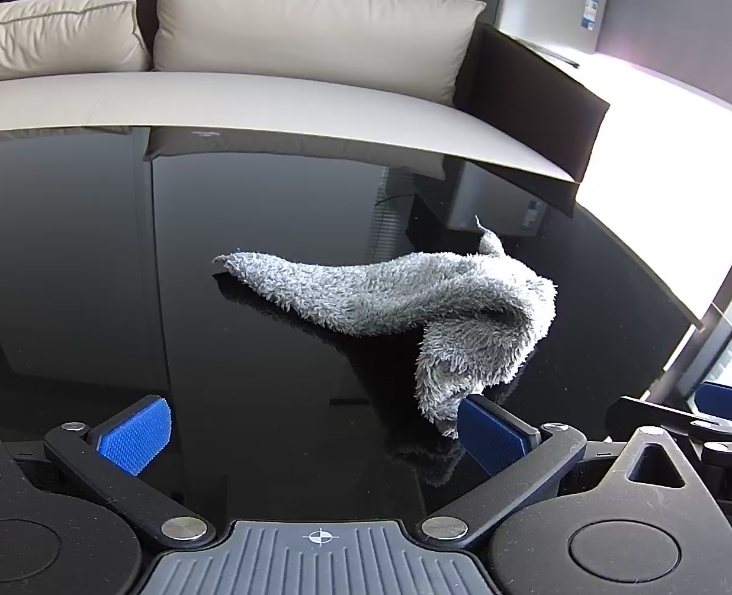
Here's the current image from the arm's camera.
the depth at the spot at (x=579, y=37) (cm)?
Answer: Its depth is about 130.6 cm.
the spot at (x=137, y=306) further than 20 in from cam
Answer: No.
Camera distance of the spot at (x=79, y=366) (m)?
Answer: Somewhere near 0.190 m.
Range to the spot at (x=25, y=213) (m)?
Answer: Around 0.288 m.
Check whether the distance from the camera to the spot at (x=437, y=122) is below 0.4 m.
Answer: No.
